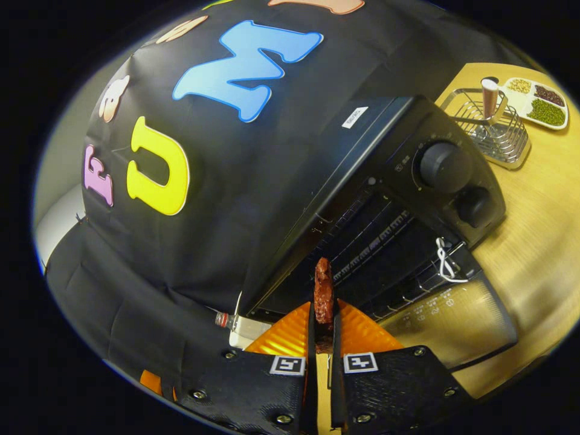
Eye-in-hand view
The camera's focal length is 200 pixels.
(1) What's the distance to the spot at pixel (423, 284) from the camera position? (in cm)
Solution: Roughly 15.0 centimeters
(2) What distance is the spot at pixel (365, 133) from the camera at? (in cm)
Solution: Roughly 11.5 centimeters
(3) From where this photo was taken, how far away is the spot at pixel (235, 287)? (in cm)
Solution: Roughly 77.5 centimeters
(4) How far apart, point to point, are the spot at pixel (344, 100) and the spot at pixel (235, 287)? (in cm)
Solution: Roughly 84.8 centimeters
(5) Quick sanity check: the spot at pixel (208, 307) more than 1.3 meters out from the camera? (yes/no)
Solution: No
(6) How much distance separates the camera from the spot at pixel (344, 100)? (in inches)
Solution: Roughly 13.9 inches
